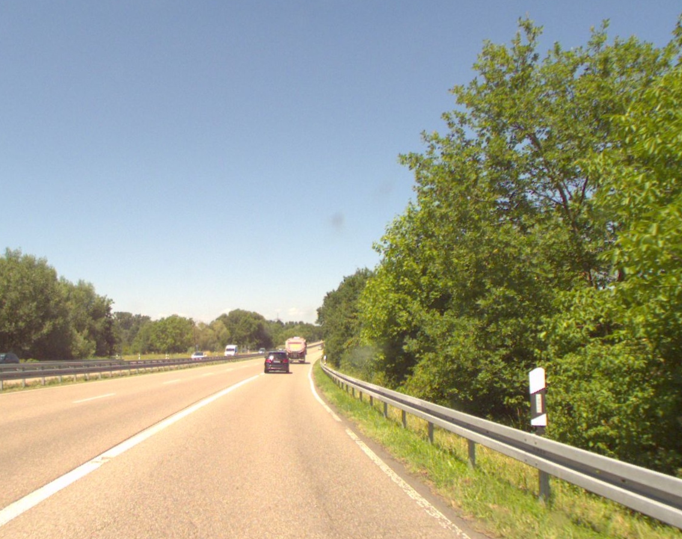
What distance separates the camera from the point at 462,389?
16.1 metres

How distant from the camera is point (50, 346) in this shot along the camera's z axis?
5873cm

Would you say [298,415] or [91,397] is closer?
[298,415]

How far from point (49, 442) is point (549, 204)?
11.2 m

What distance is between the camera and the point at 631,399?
6.48 metres

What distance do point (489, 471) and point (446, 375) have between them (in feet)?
21.7

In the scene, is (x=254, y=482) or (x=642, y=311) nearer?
(x=254, y=482)

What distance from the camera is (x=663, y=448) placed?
6468mm

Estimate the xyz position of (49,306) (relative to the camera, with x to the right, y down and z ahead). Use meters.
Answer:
(-31.08, 3.54, 57.11)

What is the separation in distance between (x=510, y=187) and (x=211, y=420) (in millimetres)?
7460

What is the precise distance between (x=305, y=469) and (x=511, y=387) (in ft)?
18.4

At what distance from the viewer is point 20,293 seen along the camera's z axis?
54.7 meters

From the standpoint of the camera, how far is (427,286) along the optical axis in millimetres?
19339

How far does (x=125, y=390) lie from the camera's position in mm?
20880

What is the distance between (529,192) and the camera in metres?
15.2

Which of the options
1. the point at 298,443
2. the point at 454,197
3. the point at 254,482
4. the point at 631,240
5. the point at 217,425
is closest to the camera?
the point at 631,240

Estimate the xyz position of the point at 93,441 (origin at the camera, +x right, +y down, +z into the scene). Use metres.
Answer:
(-4.03, 2.74, 8.65)

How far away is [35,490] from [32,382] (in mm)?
21984

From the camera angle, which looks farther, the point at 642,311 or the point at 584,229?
the point at 584,229

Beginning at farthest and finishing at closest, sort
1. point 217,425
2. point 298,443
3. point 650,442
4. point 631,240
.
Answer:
point 217,425
point 298,443
point 650,442
point 631,240

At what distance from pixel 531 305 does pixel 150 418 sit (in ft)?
25.5

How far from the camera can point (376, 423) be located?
37.9 feet

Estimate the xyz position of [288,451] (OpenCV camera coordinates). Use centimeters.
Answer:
(-81, 270, 863)
